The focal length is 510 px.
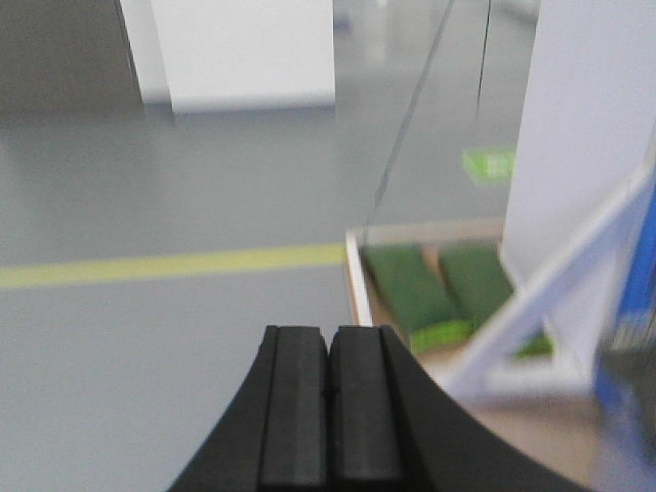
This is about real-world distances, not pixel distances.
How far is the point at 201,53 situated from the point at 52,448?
7.011ft

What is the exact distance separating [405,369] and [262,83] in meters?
2.866

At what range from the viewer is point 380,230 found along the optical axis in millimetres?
1679

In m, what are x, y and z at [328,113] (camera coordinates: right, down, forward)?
(0.007, -0.646, 2.798)

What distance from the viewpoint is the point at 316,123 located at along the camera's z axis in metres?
2.682

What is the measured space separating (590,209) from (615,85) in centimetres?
27.5

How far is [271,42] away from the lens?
2.715 meters

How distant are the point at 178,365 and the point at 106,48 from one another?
2.288 m

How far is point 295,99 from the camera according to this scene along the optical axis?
287.2 centimetres

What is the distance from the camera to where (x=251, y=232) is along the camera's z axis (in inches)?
72.77

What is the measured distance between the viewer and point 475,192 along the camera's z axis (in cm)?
201.6

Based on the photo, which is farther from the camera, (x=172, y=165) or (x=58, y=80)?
(x=58, y=80)

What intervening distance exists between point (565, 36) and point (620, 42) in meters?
0.213

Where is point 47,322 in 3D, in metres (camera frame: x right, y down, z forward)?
(-0.818, 0.270, 1.500)

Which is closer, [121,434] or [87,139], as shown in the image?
[121,434]

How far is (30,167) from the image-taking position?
2.435m

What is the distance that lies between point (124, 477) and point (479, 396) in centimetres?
79.8

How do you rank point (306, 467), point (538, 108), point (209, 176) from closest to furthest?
point (306, 467), point (538, 108), point (209, 176)

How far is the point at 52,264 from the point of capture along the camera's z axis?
1.746 metres

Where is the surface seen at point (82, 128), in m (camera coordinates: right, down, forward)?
(-1.348, -0.562, 2.821)

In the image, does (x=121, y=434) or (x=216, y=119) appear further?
(x=216, y=119)

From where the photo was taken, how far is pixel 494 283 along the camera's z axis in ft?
4.588

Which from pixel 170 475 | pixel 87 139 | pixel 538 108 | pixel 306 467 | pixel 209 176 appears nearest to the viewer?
pixel 306 467
